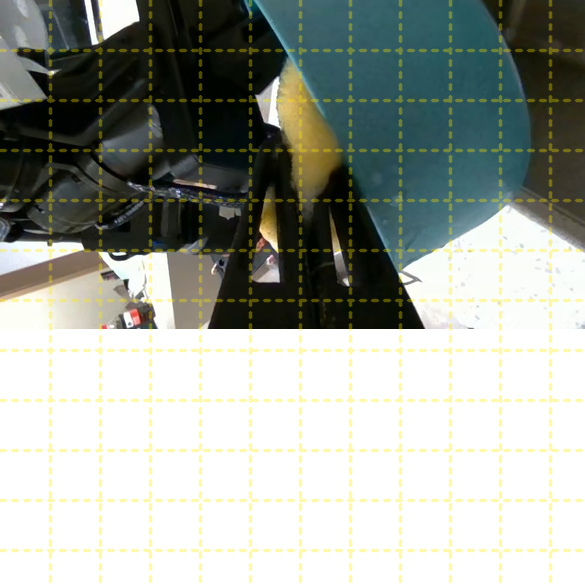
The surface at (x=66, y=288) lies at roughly 323.0 cm from the camera.
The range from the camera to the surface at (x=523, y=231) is 25.0 cm.
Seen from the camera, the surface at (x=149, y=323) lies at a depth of 168.6 cm.
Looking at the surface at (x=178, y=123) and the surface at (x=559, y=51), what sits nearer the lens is the surface at (x=178, y=123).
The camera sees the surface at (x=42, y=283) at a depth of 317.2 cm.
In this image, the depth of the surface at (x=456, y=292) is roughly 30.4 cm.
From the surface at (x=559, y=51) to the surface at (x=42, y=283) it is 359.6 cm.
